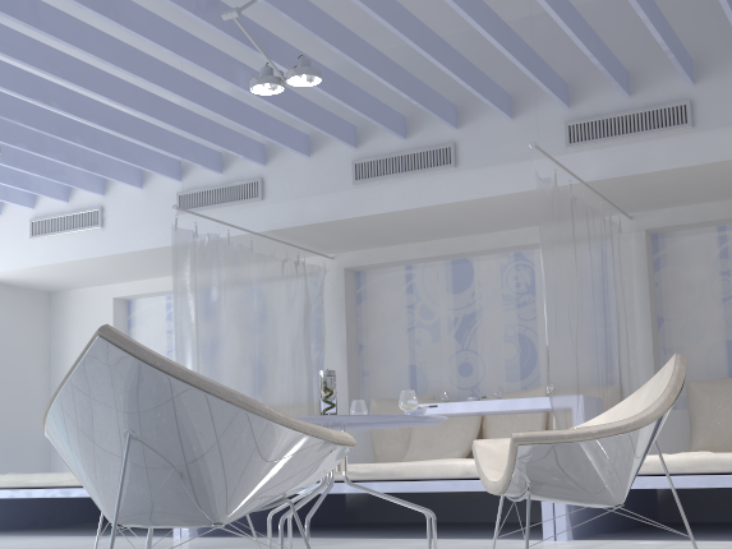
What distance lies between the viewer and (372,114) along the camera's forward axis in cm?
689

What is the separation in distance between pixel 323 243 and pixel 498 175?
5.42 feet

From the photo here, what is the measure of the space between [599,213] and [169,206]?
304 cm

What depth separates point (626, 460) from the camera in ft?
12.8

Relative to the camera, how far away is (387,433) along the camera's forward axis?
8.04 meters

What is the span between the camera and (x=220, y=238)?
283 inches

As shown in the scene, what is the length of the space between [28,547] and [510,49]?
11.9 feet

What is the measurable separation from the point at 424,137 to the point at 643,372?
6.78 feet

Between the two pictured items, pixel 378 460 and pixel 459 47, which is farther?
pixel 378 460

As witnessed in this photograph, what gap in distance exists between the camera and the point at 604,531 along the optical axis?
6.10 m

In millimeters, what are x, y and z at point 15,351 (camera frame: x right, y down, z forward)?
(-2940, 645, 9306)

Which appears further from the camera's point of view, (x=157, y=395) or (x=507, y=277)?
(x=507, y=277)

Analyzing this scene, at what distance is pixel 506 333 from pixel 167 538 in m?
2.91

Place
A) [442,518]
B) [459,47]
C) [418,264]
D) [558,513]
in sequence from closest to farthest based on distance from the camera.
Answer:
[558,513]
[459,47]
[442,518]
[418,264]

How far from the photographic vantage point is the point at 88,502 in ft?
29.4

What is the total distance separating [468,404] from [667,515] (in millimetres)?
1627

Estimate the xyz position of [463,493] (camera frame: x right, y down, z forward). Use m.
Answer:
(0.67, 1.52, 7.87)

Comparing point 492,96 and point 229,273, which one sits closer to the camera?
point 492,96

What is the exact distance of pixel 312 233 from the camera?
25.6 ft

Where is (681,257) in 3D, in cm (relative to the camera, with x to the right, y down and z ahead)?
(206, -11, 766)

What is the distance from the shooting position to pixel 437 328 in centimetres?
834

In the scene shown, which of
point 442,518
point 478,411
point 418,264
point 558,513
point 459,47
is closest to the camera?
point 558,513

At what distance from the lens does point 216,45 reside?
7246 mm
